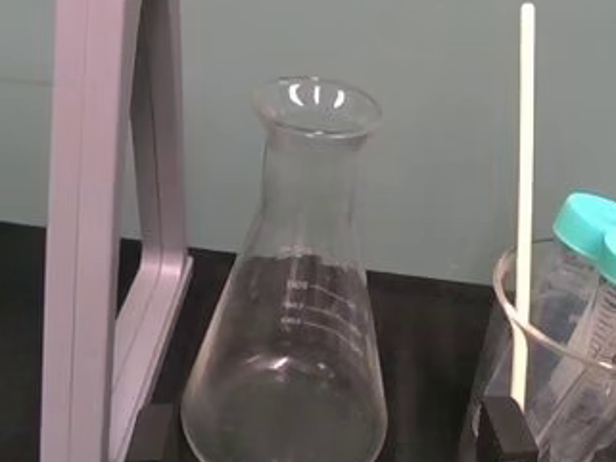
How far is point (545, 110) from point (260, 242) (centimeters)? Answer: About 44.3 cm
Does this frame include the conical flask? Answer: Yep
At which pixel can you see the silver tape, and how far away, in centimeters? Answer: Not found
